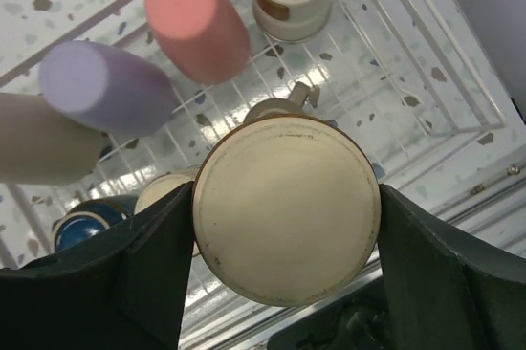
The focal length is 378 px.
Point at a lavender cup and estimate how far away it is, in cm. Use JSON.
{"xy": [106, 86], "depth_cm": 26.6}
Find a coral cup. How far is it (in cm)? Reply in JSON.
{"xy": [197, 25], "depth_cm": 26.5}
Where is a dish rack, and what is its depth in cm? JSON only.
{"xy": [436, 57], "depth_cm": 41.5}
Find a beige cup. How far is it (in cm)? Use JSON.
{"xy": [20, 140], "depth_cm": 27.1}
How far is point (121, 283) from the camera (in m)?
0.084
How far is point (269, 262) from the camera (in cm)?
13.0
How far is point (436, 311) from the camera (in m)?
0.083
